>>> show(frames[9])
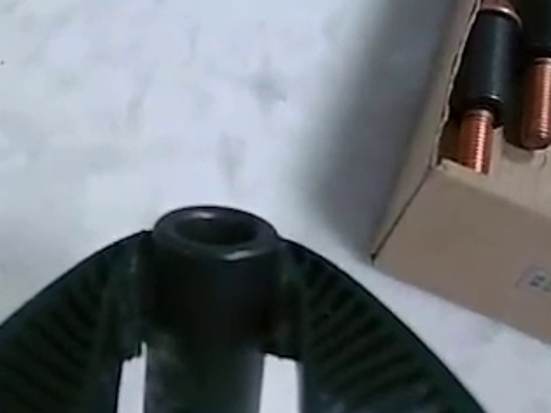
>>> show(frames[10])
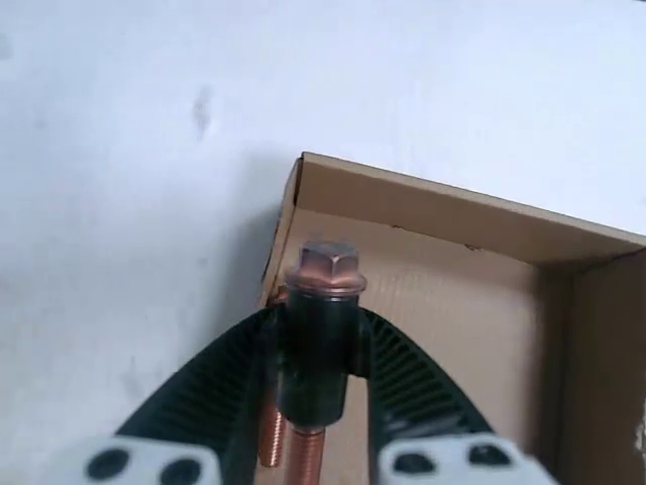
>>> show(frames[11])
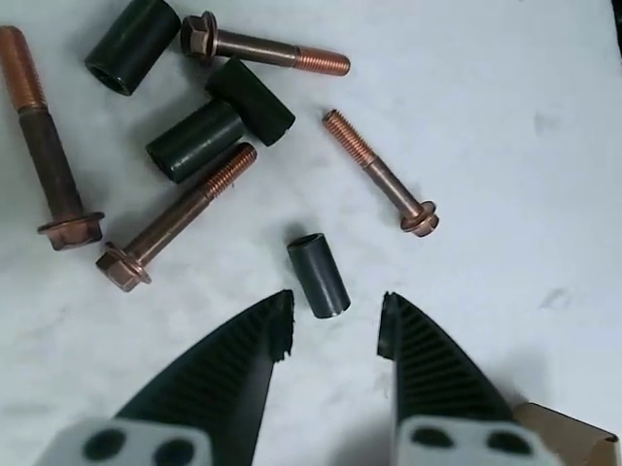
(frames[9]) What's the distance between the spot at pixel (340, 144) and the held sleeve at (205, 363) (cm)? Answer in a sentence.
The distance is about 11.1 centimetres.
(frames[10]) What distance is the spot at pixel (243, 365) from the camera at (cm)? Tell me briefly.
Around 10.2 centimetres.
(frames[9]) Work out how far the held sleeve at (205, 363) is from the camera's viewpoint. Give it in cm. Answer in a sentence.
Its depth is about 12.4 centimetres.
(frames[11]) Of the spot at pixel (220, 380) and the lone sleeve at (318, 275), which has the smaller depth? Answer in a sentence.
The spot at pixel (220, 380) is closer.
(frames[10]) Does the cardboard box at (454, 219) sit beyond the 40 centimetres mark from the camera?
No
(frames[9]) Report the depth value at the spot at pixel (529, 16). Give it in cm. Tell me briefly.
24.1 centimetres, roughly.
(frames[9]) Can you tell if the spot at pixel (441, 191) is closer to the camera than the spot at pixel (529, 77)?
Yes
